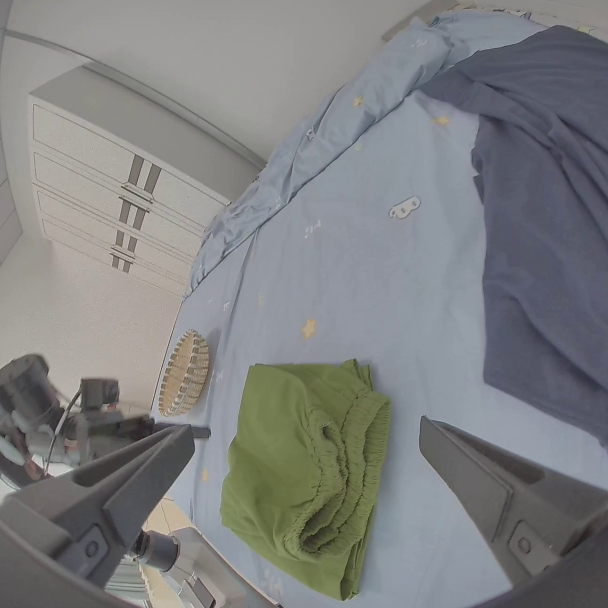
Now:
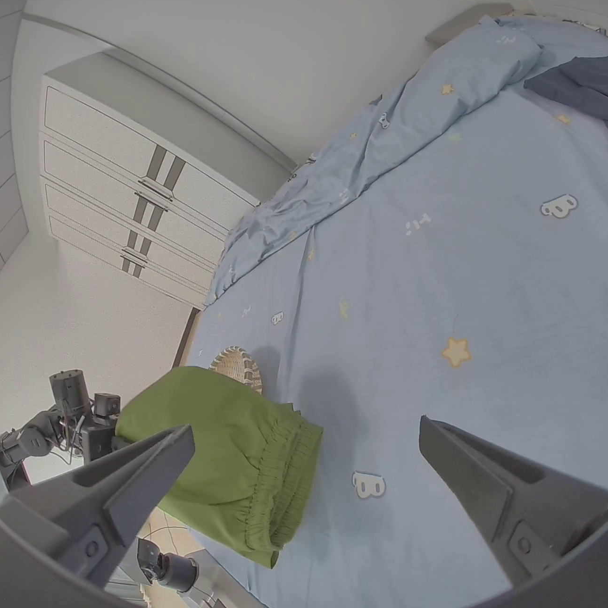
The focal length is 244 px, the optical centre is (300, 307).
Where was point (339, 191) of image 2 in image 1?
[275, 198]
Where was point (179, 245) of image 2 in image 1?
[162, 242]
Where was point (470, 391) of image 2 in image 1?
[310, 357]
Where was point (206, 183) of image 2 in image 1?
[181, 186]
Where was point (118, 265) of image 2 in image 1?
[108, 262]
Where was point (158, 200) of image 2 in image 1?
[140, 202]
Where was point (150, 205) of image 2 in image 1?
[133, 207]
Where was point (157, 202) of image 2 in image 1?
[139, 204]
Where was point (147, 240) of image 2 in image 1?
[133, 239]
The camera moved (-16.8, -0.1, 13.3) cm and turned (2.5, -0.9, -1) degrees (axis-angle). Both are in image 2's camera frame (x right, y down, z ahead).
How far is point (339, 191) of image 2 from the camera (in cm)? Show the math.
Same point in image 1: (275, 198)
Lens distortion: too large to triangulate
Depth ≈ 61.8 cm
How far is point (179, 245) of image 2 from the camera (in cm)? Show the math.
Same point in image 1: (162, 242)
Lens distortion: too large to triangulate
Depth ≈ 166.3 cm
